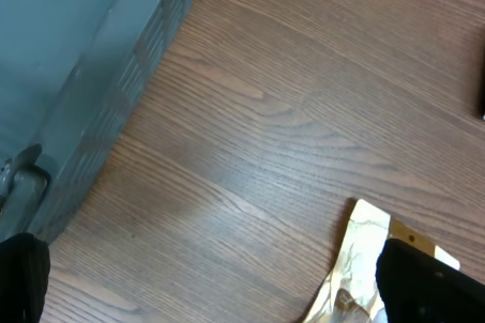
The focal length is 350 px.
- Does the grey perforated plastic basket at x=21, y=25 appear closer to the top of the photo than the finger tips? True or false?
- True
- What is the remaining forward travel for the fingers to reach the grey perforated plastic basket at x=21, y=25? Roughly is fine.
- Approximately 34 centimeters
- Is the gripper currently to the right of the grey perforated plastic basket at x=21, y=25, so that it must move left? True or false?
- True
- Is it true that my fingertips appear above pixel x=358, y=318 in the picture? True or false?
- True
